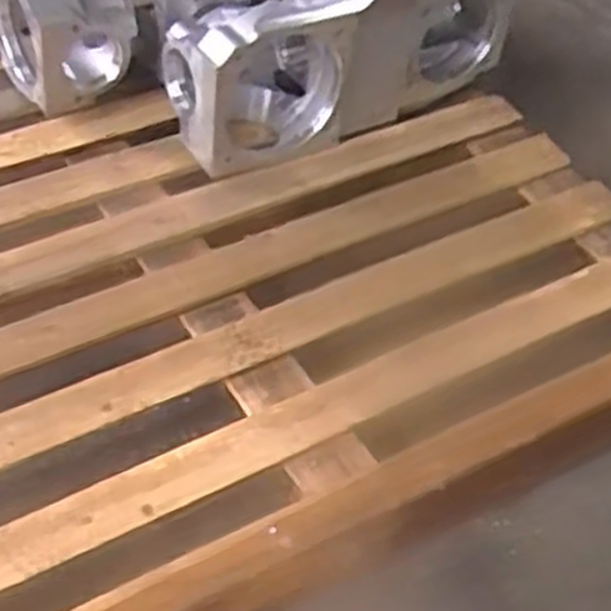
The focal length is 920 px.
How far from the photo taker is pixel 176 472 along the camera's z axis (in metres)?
0.90

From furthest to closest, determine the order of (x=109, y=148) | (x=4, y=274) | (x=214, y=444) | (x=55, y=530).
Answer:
(x=109, y=148) > (x=4, y=274) > (x=214, y=444) > (x=55, y=530)

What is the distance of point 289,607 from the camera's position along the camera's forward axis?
3.203ft

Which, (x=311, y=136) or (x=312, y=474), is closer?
(x=312, y=474)

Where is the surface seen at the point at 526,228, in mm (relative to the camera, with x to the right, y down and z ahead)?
(270, -91, 1197)

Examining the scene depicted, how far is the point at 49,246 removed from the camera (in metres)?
1.08

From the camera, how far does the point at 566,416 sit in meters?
1.01

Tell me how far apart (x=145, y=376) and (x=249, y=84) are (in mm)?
438

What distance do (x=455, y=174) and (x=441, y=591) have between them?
21.20 inches

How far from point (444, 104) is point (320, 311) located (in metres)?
0.43

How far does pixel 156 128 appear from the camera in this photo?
1.24m

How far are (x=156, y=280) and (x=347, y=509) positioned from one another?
353 mm

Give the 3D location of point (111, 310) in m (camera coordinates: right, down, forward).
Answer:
(-0.217, 0.006, 1.025)

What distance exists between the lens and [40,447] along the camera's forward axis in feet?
2.97

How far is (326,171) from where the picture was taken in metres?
1.21

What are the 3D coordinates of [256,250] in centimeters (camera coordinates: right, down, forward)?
(-6.0, -6.4, 112.3)

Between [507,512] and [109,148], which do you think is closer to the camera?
[507,512]

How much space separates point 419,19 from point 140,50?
0.40m

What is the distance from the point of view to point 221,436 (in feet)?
3.08

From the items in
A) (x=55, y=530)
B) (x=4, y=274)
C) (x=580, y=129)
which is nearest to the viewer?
(x=55, y=530)

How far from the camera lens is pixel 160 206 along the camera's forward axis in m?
1.16

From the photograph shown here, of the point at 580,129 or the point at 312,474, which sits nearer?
the point at 312,474

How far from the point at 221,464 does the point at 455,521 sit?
29.9 centimetres
